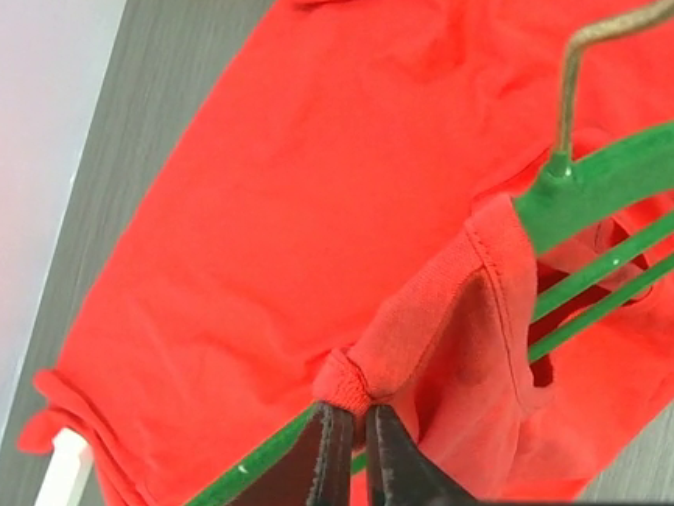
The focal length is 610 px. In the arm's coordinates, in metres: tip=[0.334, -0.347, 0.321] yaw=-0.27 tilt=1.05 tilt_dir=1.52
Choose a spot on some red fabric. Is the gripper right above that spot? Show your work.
Red fabric: at (326, 237)
Where the gripper would land: (515, 417)
Error right in the picture ≈ -0.141 m
Error up in the picture ≈ 0.142 m
Picture right, in the arm's axes = (cos(yaw), sin(yaw)) = (cos(-0.27), sin(-0.27)) = (0.964, -0.267)
Picture up, in the arm's axes = (-sin(yaw), cos(yaw)) = (0.267, 0.964)
Move = error right × picture right + error up × picture up = -0.141 × (0.964, -0.267) + 0.142 × (0.267, 0.964) = (-0.098, 0.175) m
Goal = tip + move = (0.334, -0.347) + (-0.098, 0.175) = (0.236, -0.172) m
Distance to move = √((-0.098)² + 0.175²) = 0.201 m
Lined up (within 0.02 m)? 0.201 ≥ 0.02, so no
